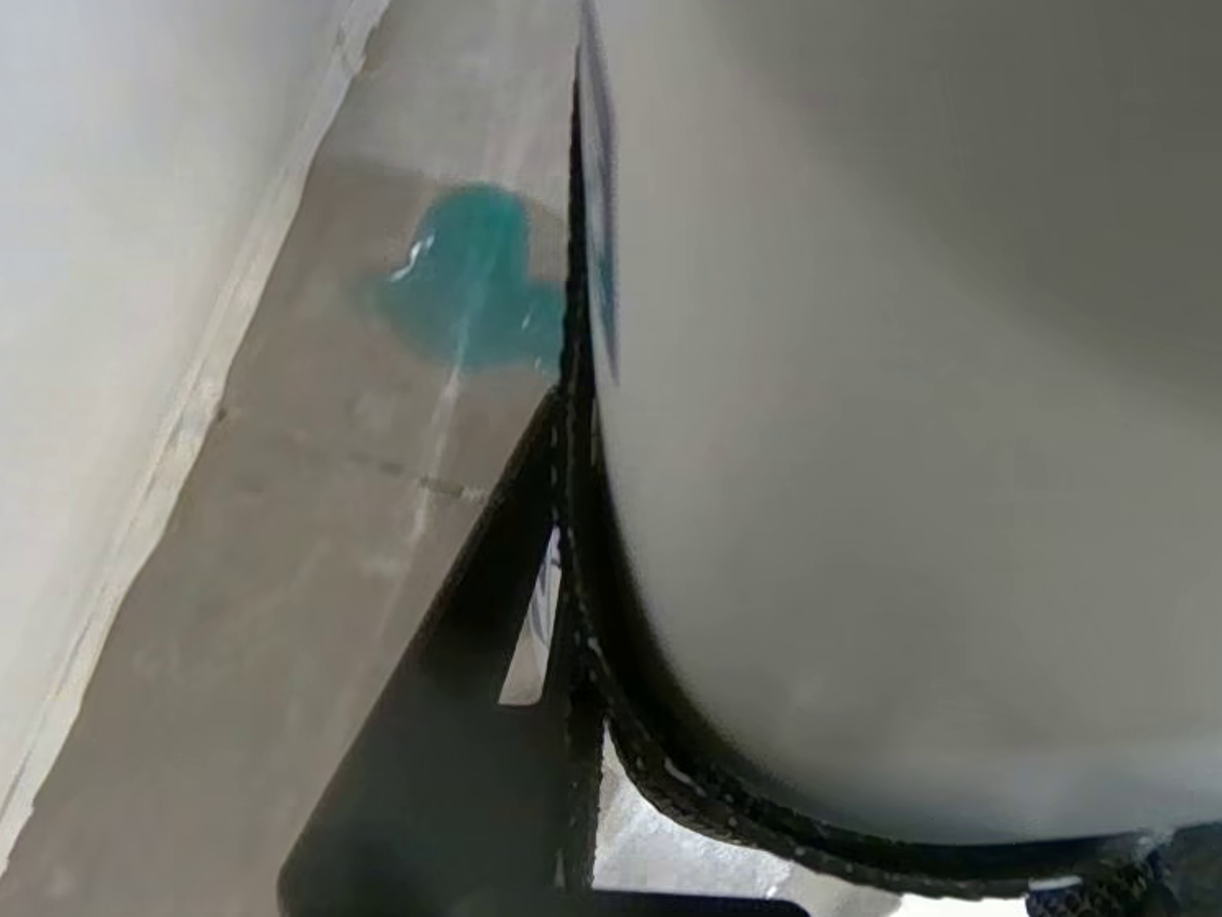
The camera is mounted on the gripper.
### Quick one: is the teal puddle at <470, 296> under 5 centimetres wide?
yep

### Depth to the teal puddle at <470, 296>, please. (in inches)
10.1 inches

